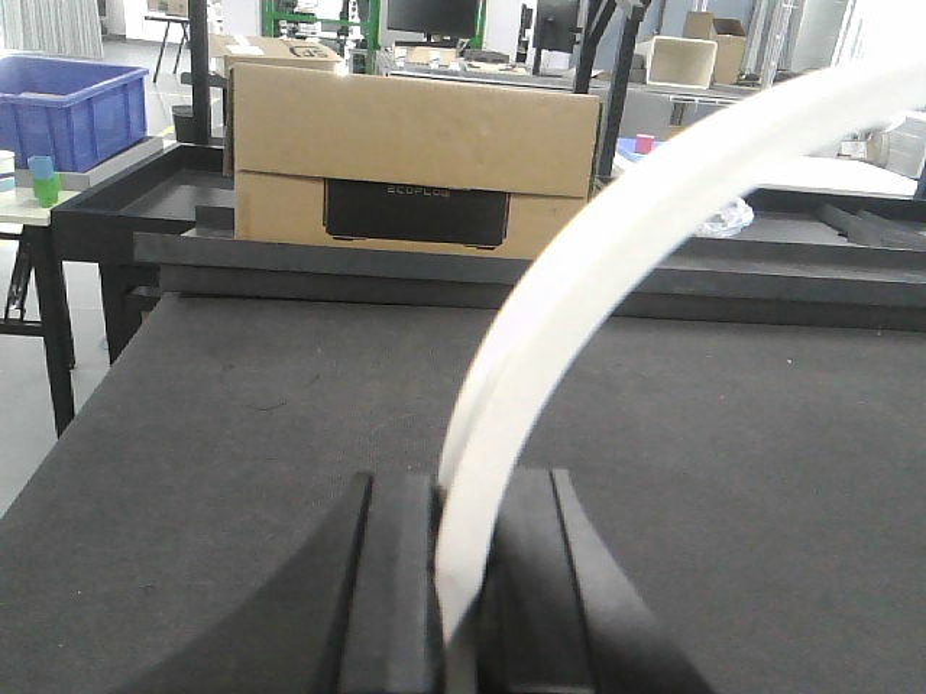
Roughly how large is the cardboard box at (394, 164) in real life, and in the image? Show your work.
Physical size ≈ 44.6 cm
Edges: (236, 151), (589, 181)
Apparent size = √((589 - 236)² + (181 - 151)²) = 354 px
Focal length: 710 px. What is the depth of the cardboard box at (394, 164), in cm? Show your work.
Depth = focal length · physical size / apparent size = 710 · 44.6 / 354 = 89.5 cm
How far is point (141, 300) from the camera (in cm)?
133.1
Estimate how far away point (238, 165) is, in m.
0.879
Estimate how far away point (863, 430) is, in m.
0.766
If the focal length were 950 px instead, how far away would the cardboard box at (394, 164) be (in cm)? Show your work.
Depth = focal length · physical size / apparent size = 950 · 44.6 / 354 = 119.7 cm
